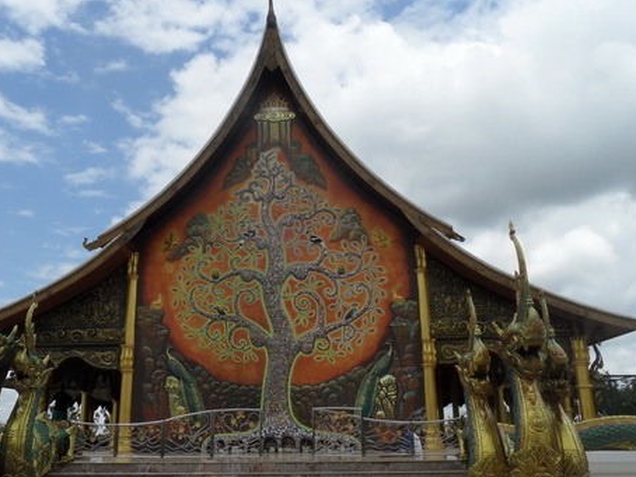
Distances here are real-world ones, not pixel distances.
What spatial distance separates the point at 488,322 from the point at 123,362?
5805 millimetres

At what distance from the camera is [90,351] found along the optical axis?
9480 mm

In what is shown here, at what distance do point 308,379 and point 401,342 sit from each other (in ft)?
5.24

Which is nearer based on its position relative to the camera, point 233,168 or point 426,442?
point 426,442

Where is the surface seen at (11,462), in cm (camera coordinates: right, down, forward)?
(-252, 185, 482)

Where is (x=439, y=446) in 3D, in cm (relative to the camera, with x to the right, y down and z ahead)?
(174, 301, 872)

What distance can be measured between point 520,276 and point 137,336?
6555 mm

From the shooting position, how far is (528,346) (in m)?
4.87

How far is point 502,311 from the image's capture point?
9.75m

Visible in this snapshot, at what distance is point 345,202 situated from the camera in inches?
414

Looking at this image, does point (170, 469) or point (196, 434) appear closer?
point (170, 469)

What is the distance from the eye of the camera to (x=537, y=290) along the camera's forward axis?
916 cm

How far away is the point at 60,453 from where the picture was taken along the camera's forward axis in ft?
20.8

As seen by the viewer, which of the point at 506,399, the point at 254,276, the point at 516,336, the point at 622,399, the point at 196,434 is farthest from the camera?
the point at 622,399

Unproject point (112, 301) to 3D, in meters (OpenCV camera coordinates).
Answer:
(-3.40, 1.04, 9.81)

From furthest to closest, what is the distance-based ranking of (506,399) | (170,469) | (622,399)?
(622,399)
(506,399)
(170,469)

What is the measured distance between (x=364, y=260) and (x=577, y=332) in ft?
11.5

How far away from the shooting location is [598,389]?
952cm

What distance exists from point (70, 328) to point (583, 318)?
8109 millimetres

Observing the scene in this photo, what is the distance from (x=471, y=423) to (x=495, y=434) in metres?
0.23

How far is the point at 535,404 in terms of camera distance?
479 cm

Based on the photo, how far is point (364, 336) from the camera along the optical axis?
9731mm

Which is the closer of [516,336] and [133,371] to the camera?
[516,336]
